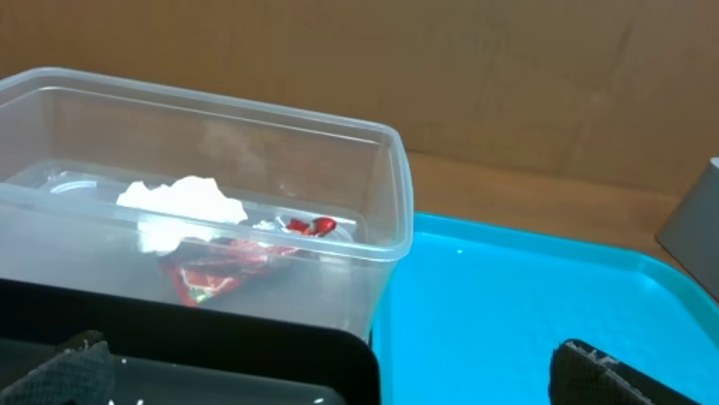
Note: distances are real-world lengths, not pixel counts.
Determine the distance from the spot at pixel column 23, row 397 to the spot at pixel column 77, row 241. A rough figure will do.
8 inches
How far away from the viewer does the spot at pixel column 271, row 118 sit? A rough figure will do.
15 inches
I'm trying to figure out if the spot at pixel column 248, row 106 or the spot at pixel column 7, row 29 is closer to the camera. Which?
The spot at pixel column 248, row 106
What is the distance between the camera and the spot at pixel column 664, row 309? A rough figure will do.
17 inches
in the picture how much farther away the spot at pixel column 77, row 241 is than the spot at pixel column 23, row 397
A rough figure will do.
7 inches
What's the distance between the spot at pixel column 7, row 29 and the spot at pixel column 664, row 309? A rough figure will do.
32 inches
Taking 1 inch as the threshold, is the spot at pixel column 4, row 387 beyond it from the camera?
Yes
